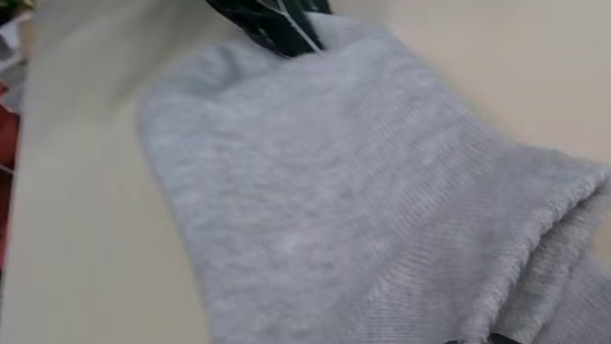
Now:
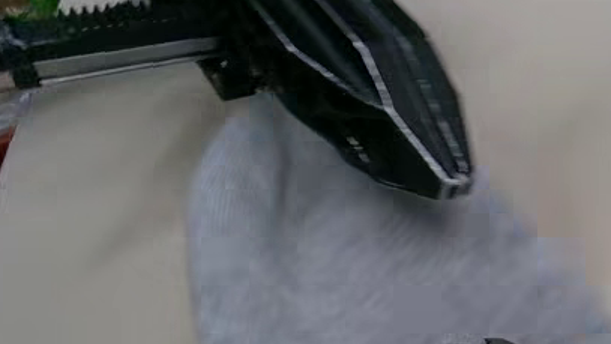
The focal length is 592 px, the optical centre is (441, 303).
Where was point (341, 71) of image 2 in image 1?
moved
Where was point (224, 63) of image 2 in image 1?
moved
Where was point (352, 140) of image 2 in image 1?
moved
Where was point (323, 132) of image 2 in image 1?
moved
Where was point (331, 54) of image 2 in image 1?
moved
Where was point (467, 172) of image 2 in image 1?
moved
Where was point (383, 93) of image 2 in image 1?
moved
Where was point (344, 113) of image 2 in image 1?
moved
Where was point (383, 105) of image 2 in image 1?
moved
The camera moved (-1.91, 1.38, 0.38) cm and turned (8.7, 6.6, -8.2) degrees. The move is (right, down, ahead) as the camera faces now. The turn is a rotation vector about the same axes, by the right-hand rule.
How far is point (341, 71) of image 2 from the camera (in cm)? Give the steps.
In image 1: it moved, so can't triangulate
Depth ~ 12.3 cm
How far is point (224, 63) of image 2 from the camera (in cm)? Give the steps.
In image 1: it moved, so can't triangulate
Depth ~ 15.6 cm
